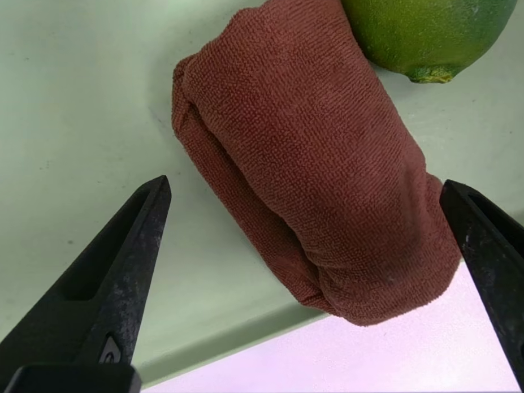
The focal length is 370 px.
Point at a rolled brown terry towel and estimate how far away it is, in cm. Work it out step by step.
Pixel: (304, 186)
Edges: (231, 19), (395, 316)
Size in pixels = √((395 - 231)² + (316 - 19)²) = 339 px
Physical size ≈ 12.3 cm
Distance = focal length · physical size / size in pixels = 370 · 12.3 / 339 = 13.4 cm
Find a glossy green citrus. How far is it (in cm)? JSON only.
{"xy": [423, 34], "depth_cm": 12.4}
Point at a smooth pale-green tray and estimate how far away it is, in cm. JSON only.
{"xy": [27, 107], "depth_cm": 17.3}
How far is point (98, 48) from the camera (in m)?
0.17
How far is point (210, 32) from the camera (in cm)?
16.9
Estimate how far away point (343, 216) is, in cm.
12.6
